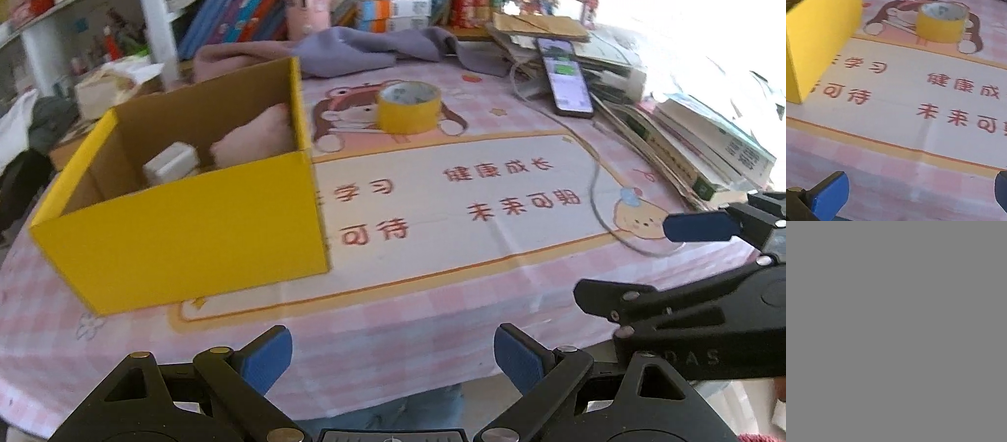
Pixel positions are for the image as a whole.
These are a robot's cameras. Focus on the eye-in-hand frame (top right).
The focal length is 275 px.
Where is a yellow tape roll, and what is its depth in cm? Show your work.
Position in the image: (941, 23)
Opposite edges: (917, 17), (965, 26)
Size in pixels = √((965 - 917)² + (26 - 17)²) = 49 px
Physical size ≈ 8.0 cm
Depth = focal length · physical size / size in pixels = 275 · 8.0 / 49 = 44.9 cm
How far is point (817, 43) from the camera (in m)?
0.32
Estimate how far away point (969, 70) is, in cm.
39.3
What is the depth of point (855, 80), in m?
0.35
